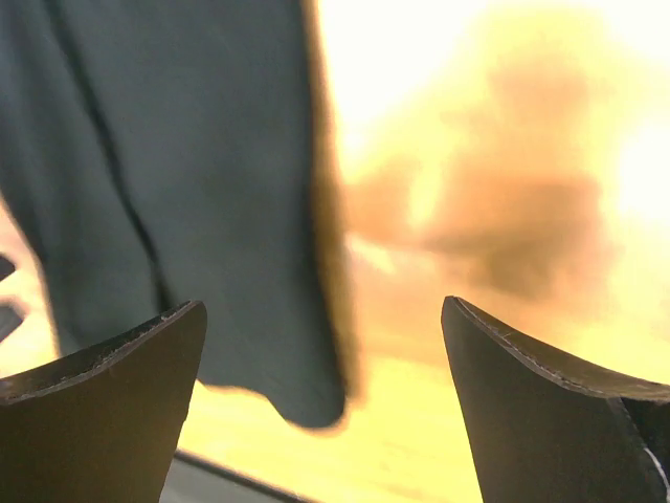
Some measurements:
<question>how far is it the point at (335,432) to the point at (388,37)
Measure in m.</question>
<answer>The distance is about 0.203 meters.</answer>
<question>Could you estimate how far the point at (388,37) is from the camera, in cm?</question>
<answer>About 13.5 centimeters.</answer>
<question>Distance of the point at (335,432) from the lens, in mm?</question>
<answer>Its depth is about 239 millimeters.</answer>
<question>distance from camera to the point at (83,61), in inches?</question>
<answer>The depth is 7.7 inches.</answer>
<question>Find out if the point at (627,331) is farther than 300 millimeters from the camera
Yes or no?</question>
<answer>no</answer>
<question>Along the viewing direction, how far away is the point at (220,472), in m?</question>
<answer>Its depth is about 0.322 meters.</answer>
